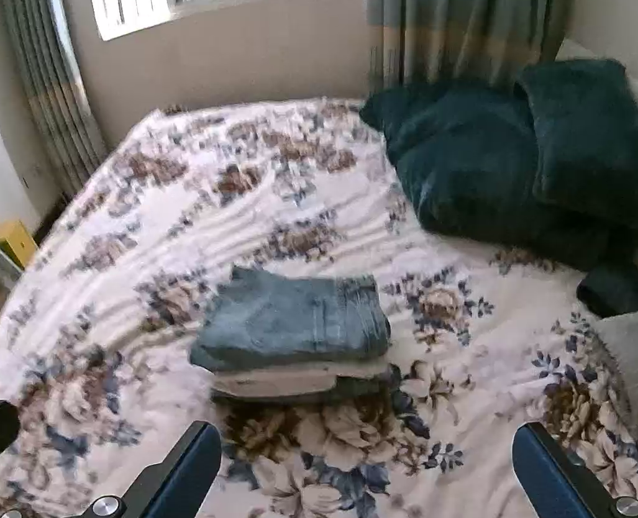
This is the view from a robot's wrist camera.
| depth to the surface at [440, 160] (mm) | 904 |
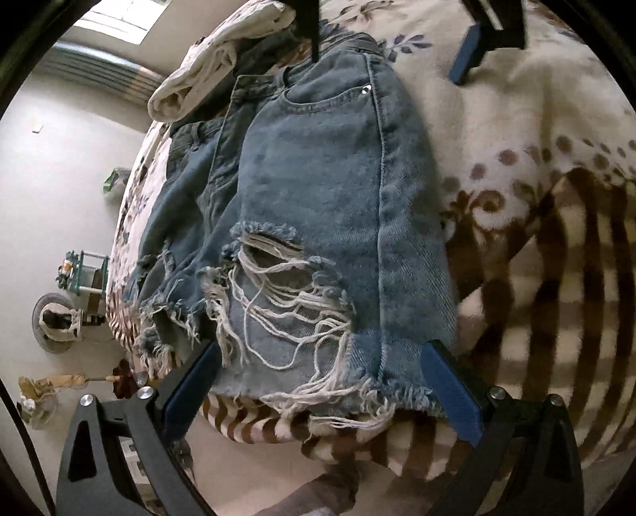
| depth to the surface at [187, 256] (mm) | 243 |
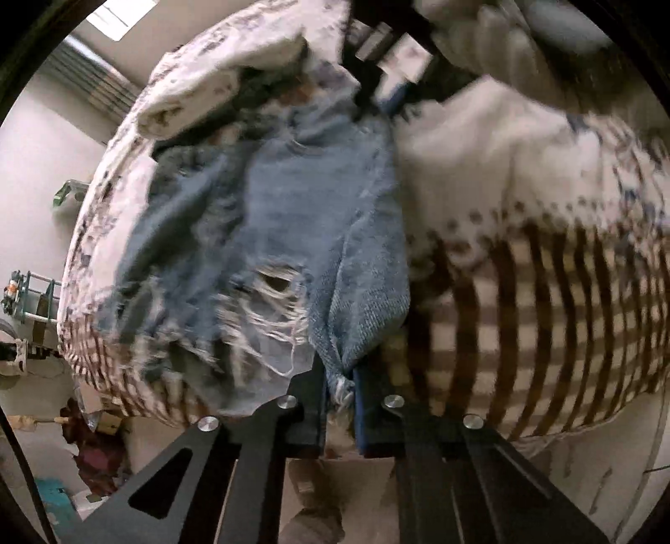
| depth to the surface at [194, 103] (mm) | 265 |
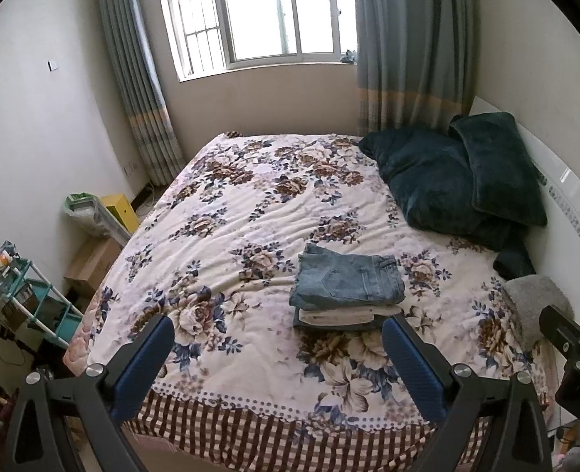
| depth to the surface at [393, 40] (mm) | 1186 |
